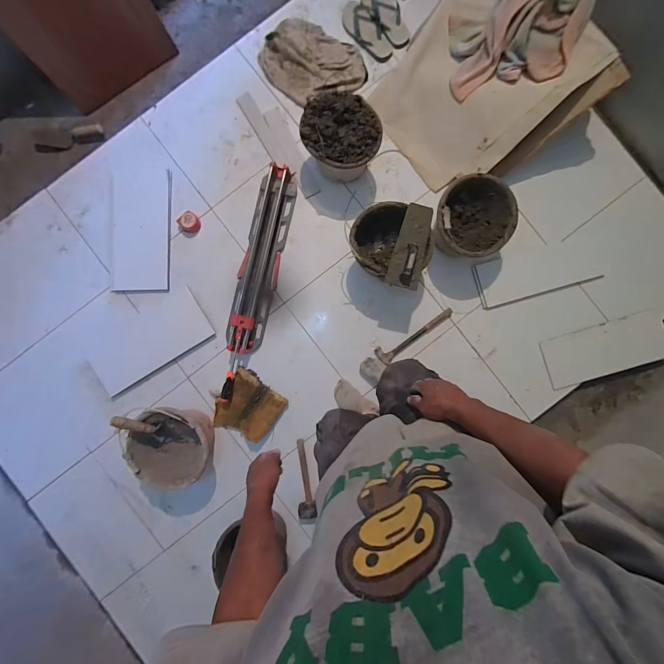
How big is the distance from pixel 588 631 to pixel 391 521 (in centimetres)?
16.2

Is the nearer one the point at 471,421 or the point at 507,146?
the point at 471,421

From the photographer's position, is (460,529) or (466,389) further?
(466,389)

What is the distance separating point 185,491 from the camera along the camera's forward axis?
50.99 inches

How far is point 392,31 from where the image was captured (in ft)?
4.305

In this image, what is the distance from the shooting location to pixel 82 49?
1385 mm

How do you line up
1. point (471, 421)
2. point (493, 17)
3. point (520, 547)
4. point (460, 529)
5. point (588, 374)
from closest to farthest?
1. point (520, 547)
2. point (460, 529)
3. point (471, 421)
4. point (493, 17)
5. point (588, 374)

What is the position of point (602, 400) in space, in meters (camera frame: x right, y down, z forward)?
(1.160, 0.292, 1.315)

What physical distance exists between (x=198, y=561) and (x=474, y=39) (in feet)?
7.584

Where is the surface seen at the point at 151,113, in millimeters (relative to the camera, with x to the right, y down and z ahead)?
(-797, -968, 1358)

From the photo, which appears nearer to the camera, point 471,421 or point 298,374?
point 471,421

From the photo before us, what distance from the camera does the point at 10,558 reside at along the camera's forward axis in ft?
4.395

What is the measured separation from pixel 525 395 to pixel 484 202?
0.789 meters

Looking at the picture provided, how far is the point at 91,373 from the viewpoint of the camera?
1.523m

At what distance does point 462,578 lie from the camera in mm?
194

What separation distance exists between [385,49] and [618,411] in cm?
184.7

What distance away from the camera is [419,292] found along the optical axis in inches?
50.50

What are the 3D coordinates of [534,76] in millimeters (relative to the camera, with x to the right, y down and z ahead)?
(720, -907, 1091)

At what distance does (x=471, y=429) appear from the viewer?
46.5 cm

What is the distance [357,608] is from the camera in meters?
0.216

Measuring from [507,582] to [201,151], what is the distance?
1615 mm

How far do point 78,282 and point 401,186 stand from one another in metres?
1.528

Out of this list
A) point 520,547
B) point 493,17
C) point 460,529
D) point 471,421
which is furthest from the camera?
point 493,17
